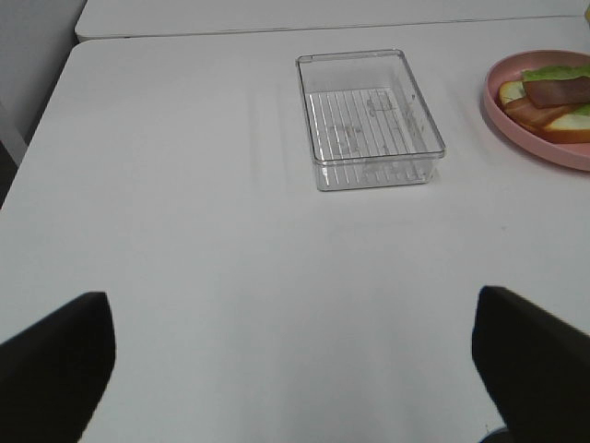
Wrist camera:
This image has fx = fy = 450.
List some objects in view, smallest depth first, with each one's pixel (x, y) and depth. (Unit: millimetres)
- pink plate: [573, 155]; 469 mm
- sandwich: [552, 103]; 508 mm
- clear plastic basket: [370, 122]; 554 mm

